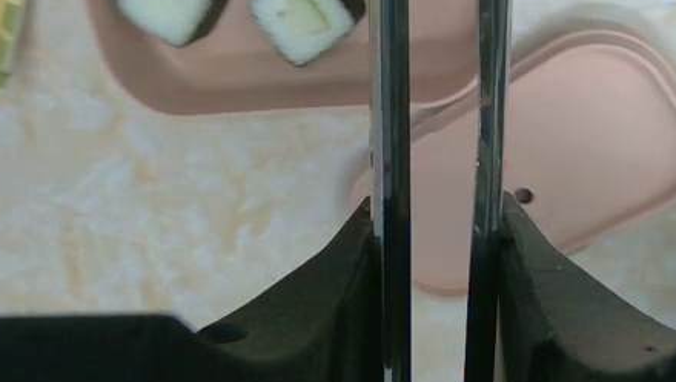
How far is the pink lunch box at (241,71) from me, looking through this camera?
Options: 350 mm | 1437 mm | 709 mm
350 mm
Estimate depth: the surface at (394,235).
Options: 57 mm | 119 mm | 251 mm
119 mm
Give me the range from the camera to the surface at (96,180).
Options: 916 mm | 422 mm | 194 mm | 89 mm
422 mm
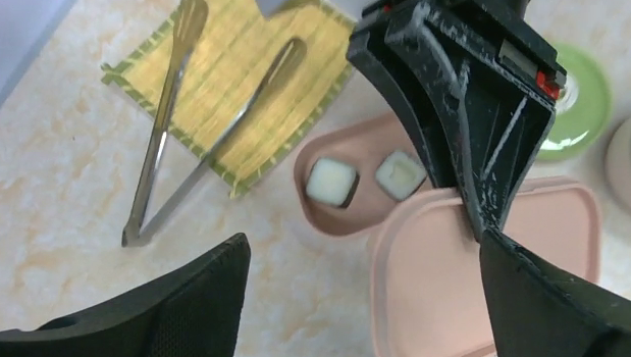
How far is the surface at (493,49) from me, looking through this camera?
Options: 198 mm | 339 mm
198 mm
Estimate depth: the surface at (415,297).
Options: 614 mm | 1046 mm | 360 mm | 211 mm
211 mm
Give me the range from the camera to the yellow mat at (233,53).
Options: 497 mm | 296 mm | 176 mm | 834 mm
497 mm
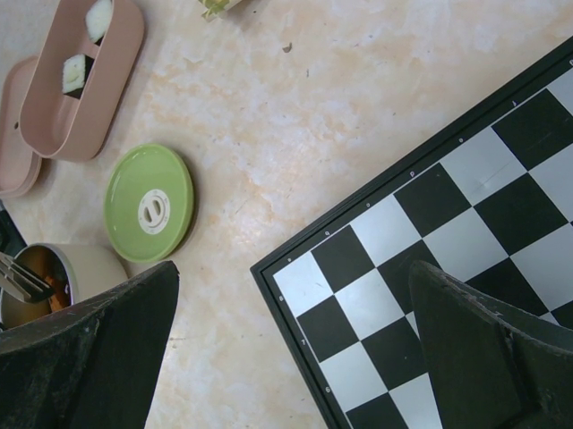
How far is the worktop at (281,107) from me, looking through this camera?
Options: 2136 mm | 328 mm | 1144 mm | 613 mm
328 mm
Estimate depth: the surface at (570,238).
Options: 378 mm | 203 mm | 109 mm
203 mm
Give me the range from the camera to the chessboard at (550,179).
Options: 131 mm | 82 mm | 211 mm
211 mm
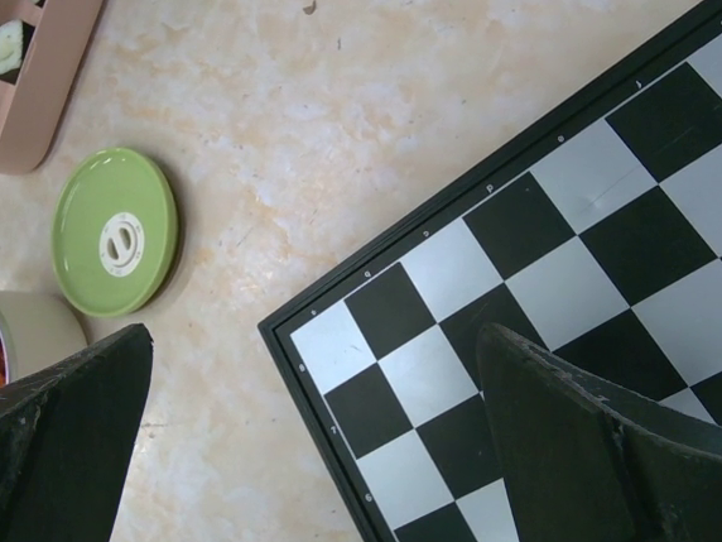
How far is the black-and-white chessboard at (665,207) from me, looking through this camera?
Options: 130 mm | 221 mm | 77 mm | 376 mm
221 mm
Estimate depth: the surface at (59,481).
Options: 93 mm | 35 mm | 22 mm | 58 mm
93 mm
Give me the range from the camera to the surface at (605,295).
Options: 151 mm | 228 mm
228 mm
